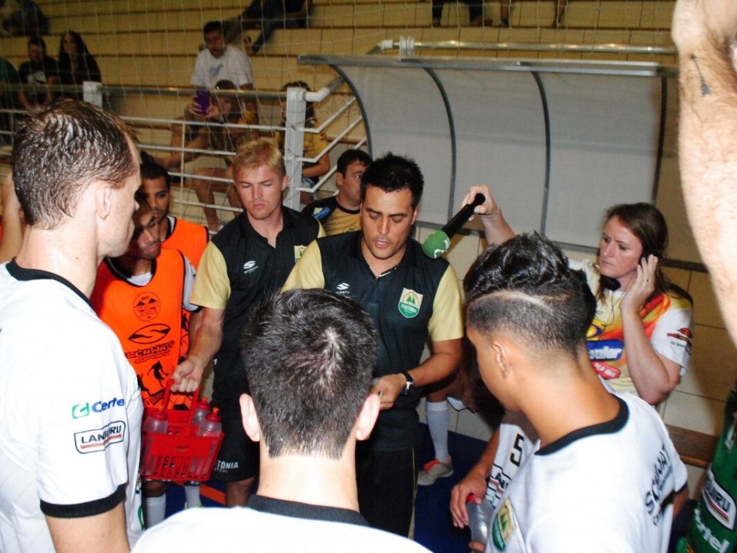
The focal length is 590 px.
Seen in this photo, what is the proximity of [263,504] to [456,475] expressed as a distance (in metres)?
4.11

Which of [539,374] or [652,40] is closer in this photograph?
[539,374]

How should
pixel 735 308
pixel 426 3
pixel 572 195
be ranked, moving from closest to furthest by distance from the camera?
pixel 735 308, pixel 572 195, pixel 426 3

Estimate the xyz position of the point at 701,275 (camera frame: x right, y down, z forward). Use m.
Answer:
(2.46, -0.01, 4.44)

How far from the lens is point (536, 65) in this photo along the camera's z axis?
3343 mm

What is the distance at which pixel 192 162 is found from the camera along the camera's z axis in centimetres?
696

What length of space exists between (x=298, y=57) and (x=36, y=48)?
6.82 m

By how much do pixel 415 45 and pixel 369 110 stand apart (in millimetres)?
897

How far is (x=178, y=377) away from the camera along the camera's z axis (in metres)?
2.97

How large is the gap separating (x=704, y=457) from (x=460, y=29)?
5094 mm

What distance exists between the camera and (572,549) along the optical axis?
1313 mm

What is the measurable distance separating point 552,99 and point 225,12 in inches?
242

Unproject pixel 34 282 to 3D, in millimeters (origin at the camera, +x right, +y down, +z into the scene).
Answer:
(-861, 16, 1503)

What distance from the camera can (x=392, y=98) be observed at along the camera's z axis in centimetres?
493

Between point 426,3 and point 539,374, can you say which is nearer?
point 539,374

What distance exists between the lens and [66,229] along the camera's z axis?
153cm

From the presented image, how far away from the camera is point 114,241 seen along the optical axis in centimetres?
162

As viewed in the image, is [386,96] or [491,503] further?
[386,96]

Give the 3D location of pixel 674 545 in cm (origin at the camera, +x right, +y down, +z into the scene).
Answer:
(194, 170, 381)

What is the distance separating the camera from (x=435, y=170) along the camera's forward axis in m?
5.11

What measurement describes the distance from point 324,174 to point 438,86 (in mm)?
1846

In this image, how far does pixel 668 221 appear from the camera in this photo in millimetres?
4318

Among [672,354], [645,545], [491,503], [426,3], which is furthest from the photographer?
[426,3]
